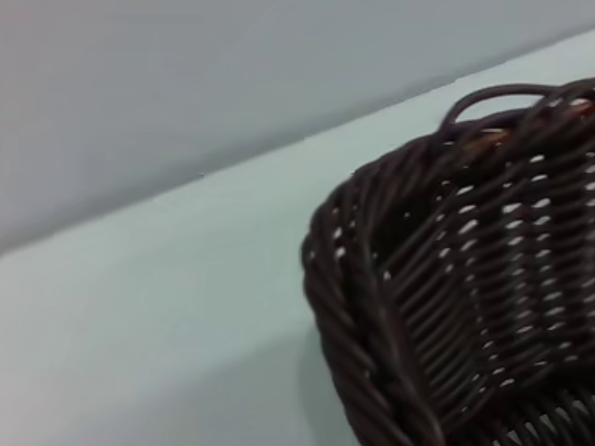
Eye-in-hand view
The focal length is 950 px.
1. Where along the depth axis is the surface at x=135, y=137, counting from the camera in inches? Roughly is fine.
17 in.
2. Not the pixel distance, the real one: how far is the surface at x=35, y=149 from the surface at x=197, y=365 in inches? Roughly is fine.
4 in.
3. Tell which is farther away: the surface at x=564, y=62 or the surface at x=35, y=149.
The surface at x=564, y=62.
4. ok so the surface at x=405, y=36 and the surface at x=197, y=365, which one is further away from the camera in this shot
The surface at x=405, y=36.
